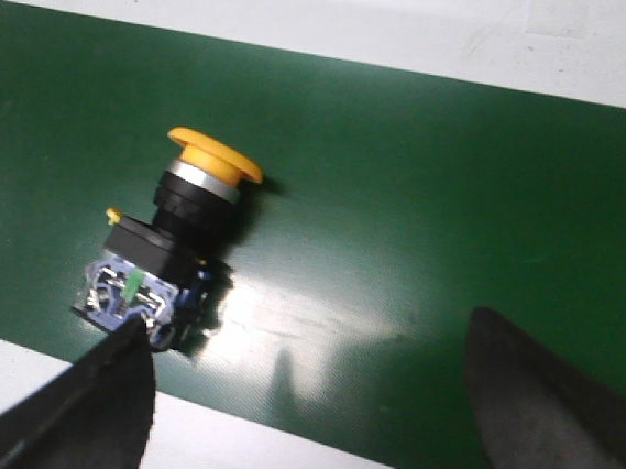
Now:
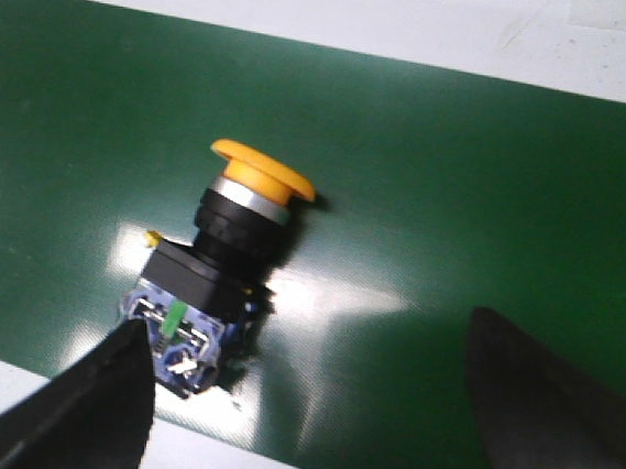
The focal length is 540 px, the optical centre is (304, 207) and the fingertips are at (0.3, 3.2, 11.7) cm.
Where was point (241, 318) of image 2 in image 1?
[195, 286]
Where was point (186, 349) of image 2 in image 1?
[144, 310]
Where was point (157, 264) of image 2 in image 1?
[119, 237]
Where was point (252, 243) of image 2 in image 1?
[204, 218]
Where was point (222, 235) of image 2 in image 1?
[177, 210]
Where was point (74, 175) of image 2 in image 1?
[49, 166]
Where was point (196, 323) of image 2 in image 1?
[153, 287]
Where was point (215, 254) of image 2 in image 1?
[170, 228]
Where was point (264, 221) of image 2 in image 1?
[216, 199]
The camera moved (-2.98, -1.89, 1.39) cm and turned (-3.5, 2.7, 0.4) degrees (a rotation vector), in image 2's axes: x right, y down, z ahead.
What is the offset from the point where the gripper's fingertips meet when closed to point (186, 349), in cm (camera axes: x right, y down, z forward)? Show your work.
In image 1: (144, 310)
Lens distortion: small
Without the rotation = (144, 310) rotated by (3.5, -2.7, -0.4) degrees = (118, 279)
Shift in y = 279 − 349 = -70 px
Pixels from centre = 279 − 207 = 72 px
Depth = (focal length × move down − pixels from centre × move ahead) / shift = (540 × (-1.89) − 72 × 1.39) / (-70) = (-1020.6 − 100.08) / (-70) = -1120.68 / (-70) = 16.0 cm
Right of the camera = (x − centre x) × depth / focal length = (186 − 304) × 16.0 / 540 = -3.5 cm
Down from the camera = (y − centre y) × depth / focal length = (349 − 207) × 16.0 / 540 = 4.2 cm
Offset = (right, down, depth) − fingertips = (-3.5, 4.2, 16.0) − (0.3, 3.2, 11.7) = (-3.8, 1.0, 4.3) cm
Would the fingertips close on that exact spot? no
